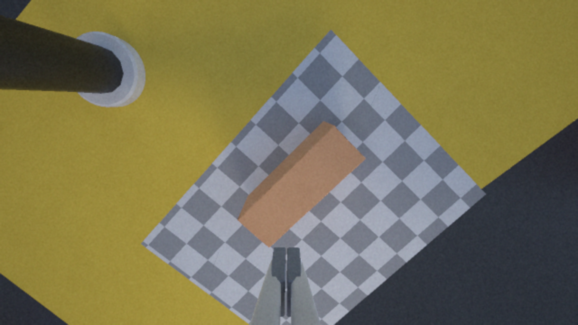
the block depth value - 10.9 in
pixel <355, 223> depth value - 14.9 in
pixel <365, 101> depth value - 13.3 in
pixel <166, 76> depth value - 12.9 in
